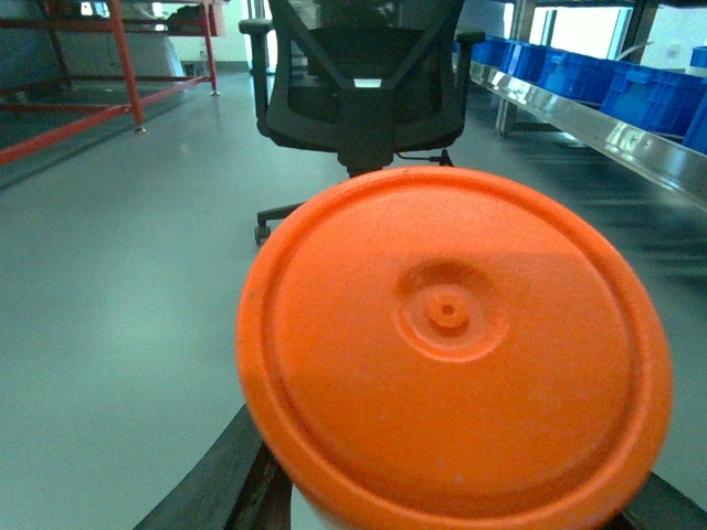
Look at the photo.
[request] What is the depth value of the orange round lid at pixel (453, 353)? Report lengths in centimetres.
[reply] 6.3 cm
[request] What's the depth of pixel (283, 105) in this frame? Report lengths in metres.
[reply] 1.046 m
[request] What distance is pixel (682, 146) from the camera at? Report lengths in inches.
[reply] 41.6 in
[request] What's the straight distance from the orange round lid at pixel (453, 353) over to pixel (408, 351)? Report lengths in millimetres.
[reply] 6 mm
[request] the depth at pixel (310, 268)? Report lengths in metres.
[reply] 0.063 m
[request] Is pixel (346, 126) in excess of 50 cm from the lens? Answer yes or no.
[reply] Yes
